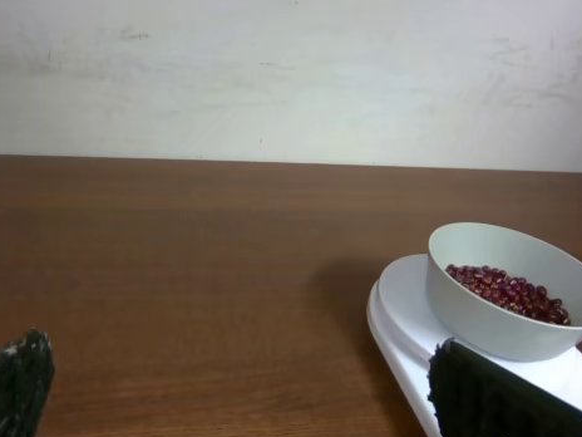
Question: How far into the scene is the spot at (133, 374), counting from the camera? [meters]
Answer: 0.275 m or so.

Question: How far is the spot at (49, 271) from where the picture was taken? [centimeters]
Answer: Close to 34.9 cm.

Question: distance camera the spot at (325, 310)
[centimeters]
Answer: It's about 36.3 cm away.

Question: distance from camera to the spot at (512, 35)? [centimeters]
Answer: 62.5 cm.

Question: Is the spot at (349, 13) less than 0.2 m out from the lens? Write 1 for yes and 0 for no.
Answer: 0

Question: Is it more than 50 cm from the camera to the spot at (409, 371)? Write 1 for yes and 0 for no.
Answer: 0

